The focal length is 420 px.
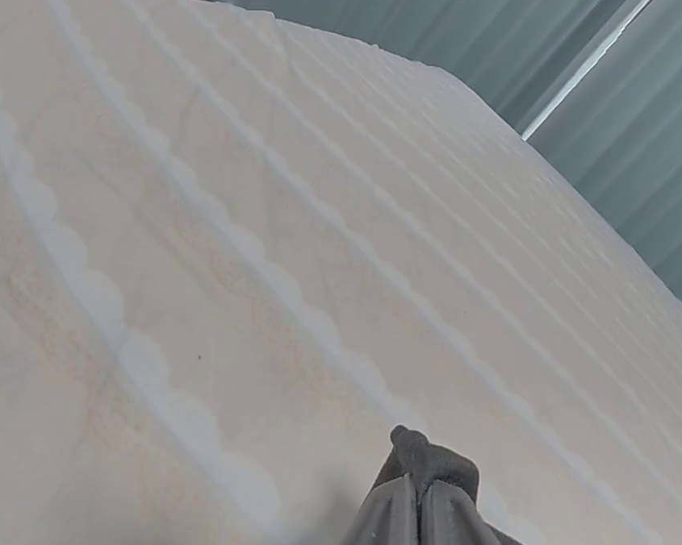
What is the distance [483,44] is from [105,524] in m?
1.567

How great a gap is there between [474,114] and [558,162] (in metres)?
0.583

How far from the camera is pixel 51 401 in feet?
0.390

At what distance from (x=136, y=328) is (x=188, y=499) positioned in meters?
0.065

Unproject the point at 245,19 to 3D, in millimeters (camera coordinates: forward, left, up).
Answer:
(469, 125, 306)

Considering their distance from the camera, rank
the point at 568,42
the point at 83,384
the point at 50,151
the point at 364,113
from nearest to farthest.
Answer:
1. the point at 83,384
2. the point at 50,151
3. the point at 364,113
4. the point at 568,42

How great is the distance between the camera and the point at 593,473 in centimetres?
22.7

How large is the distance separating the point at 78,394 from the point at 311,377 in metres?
0.091

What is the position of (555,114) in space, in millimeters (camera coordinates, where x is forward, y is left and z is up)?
(1231, -703, 537)

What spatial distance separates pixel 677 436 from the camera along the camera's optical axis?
0.333 meters

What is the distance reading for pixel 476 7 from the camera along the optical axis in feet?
4.121

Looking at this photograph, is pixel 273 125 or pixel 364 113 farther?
pixel 364 113

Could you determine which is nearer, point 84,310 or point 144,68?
point 84,310

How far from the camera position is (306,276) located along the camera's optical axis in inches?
8.75

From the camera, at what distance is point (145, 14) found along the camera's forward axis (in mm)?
343

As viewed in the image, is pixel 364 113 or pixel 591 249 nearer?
pixel 364 113

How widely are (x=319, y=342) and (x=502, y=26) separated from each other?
146.3 cm

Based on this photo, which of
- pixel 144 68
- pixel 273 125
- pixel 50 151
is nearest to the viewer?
pixel 50 151

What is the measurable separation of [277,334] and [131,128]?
0.150 meters

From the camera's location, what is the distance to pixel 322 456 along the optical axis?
155 millimetres

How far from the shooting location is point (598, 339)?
15.11 inches

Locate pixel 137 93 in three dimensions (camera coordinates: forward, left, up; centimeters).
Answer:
(25.4, 13.5, 11.4)

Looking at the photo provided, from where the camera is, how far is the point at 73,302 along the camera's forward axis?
0.475ft
